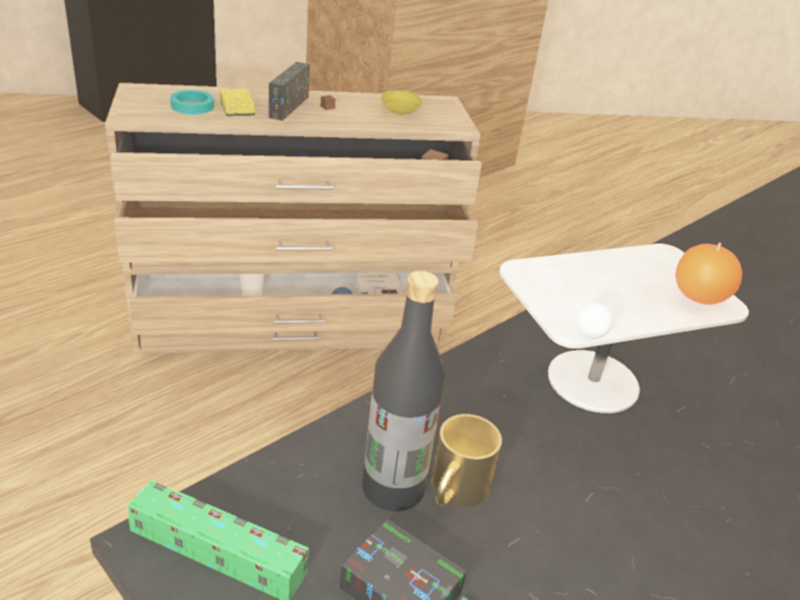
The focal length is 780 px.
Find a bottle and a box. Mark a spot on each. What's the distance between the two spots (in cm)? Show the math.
Bottle: at (405, 404), depth ≈ 81.2 cm
Box: at (219, 540), depth ≈ 79.9 cm
Gap across the image ≈ 23.6 cm
Depth gap = 81.2 − 79.9 = 1.3 cm
Distance = √(gap across the image² + depth gap²) = √(23.6² + 1.3²) = 23.6 cm
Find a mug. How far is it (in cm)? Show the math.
Position in the image: (464, 469)
Opposite edges: (457, 506), (474, 415)
Size in pixels = √((474 − 457)² + (506 − 415)²) = 93 px
Actual size ≈ 10.9 cm
Distance from the camera = focal length × actual size ÷ size in pixels = 780 × 10.9 ÷ 93 = 91.4 cm
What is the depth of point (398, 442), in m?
0.84
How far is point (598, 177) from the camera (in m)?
3.47
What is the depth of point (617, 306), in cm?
100.6
